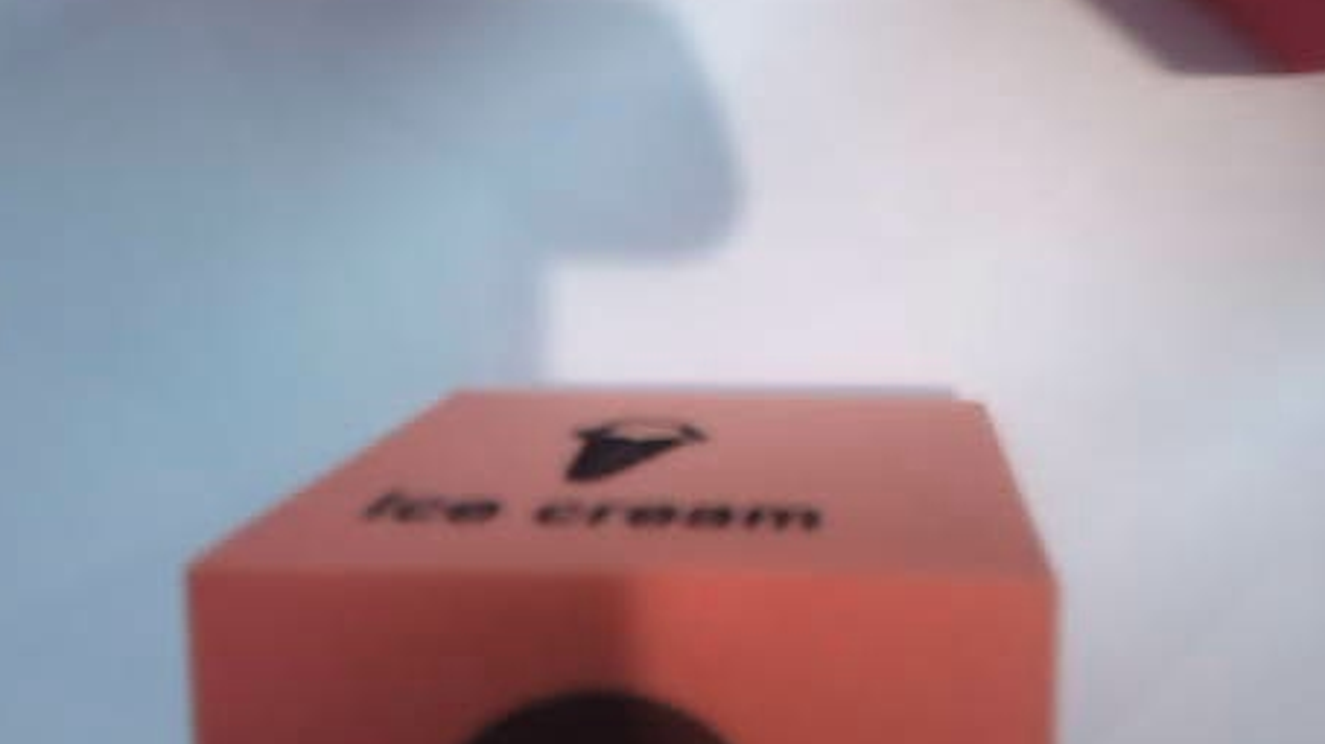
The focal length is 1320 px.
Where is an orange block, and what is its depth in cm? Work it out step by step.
Pixel: (652, 675)
Endpoints: (194, 675), (1049, 675)
Apparent size = 1049 - 194 = 855 px
Real size ≈ 4.8 cm
Depth = focal length · real size / apparent size = 1320 · 4.8 / 855 = 7.4 cm
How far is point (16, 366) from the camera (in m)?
0.13
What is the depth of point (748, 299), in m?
0.13
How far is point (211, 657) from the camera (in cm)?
7.5
